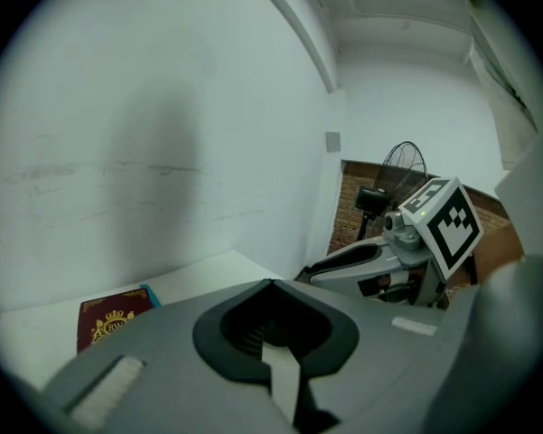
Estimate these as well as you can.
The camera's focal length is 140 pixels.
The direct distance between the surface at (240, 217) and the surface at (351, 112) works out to 150.4 centimeters.
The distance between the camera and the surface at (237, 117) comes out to 38.4 centimeters.
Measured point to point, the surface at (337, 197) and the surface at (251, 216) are 120.7 centimeters apart.
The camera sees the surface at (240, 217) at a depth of 51.7 centimeters.
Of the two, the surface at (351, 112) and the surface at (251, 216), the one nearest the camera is the surface at (251, 216).
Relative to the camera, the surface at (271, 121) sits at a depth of 52.0 centimeters.
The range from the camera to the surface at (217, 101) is 31.0 centimeters.
